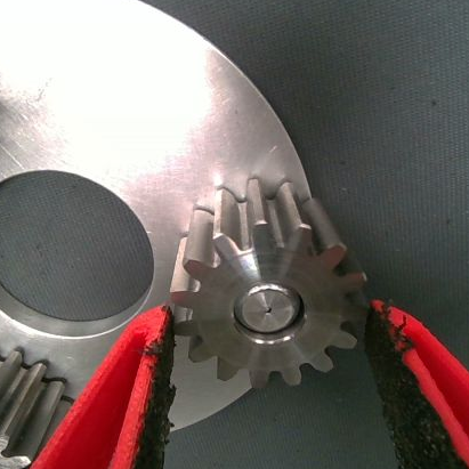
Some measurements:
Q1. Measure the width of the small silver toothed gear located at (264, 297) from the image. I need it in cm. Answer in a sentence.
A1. The real width of the small silver toothed gear located at (264, 297) is roughly 3.9 centimeters.

